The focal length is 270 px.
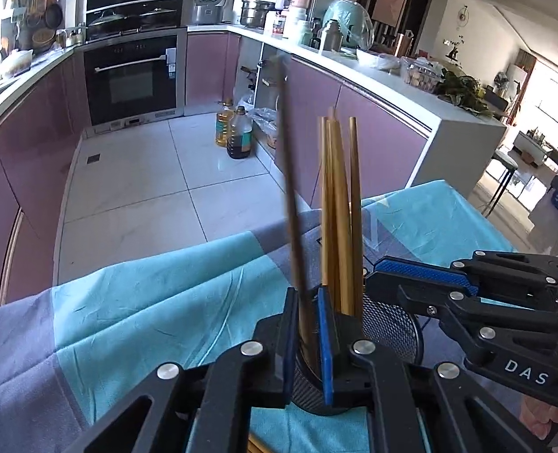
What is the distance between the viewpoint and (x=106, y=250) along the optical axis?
43.40 inches

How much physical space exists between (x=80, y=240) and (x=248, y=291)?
1.29m

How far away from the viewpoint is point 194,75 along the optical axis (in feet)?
6.14

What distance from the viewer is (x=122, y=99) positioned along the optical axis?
1.73 m

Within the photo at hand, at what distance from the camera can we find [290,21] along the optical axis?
1.29 m

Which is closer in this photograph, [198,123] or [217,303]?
[217,303]

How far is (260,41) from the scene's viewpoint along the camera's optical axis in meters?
1.37

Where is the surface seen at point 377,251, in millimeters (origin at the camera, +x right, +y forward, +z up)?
(124, 329, -32)

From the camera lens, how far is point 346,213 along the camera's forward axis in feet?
0.47

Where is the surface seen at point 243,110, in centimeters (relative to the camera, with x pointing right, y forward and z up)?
(-22.4, 155.3, 70.1)

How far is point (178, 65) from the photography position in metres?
1.75

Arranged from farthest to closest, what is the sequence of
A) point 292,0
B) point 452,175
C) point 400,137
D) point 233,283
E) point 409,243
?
point 292,0 > point 452,175 > point 400,137 > point 409,243 > point 233,283

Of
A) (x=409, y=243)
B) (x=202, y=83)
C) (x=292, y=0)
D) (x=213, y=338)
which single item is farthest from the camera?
(x=202, y=83)

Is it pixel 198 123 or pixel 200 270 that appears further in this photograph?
pixel 198 123

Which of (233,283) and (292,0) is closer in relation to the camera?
(233,283)

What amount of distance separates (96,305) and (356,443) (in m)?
0.27

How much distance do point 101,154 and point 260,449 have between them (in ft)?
6.72

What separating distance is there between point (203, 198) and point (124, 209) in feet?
1.49

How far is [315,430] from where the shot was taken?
7.00 inches

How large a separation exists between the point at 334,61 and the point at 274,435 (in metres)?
1.02

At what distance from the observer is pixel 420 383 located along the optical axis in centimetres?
6.1

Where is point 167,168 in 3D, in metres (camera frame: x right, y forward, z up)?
(-0.699, 1.572, 0.355)

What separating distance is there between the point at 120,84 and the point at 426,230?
2215mm
